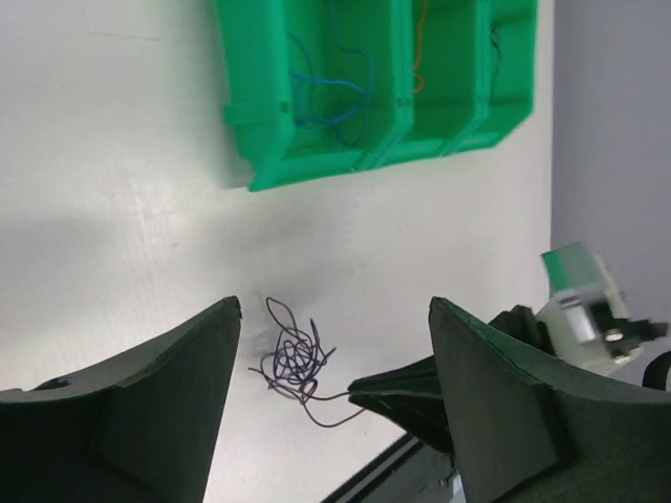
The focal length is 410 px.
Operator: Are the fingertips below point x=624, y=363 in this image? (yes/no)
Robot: No.
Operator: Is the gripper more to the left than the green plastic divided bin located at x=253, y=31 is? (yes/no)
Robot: no
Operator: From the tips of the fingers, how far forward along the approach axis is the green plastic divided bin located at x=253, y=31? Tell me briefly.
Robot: Looks like 19.3 cm.
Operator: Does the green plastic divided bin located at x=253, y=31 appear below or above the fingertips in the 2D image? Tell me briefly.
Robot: The green plastic divided bin located at x=253, y=31 appears above the fingertips in the 2D image.
